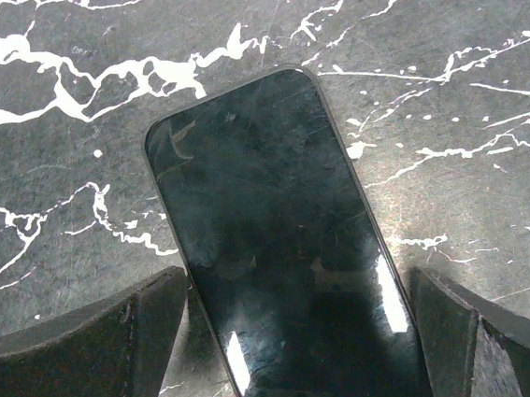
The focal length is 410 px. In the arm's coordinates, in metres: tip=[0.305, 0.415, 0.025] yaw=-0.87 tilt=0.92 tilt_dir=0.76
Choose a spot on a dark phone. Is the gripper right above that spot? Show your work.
Dark phone: at (291, 271)
Spot straight below the gripper: (298, 275)
Error right in the picture ≈ -0.003 m
Error up in the picture ≈ 0.001 m
Picture right, in the arm's axes = (cos(yaw), sin(yaw)) = (cos(-0.87), sin(-0.87)) = (0.645, -0.764)
Picture up, in the arm's axes = (-sin(yaw), cos(yaw)) = (0.764, 0.645)
Move = error right × picture right + error up × picture up = -0.003 × (0.645, -0.764) + 0.001 × (0.764, 0.645) = (-0.001, 0.003) m
New position = tip + move = (0.305, 0.415) + (-0.001, 0.003) = (0.304, 0.418) m
Distance to move = √((-0.001)² + 0.003²) = 0.003 m
Lined up (within 0.02 m)? 0.003 < 0.02, so yes
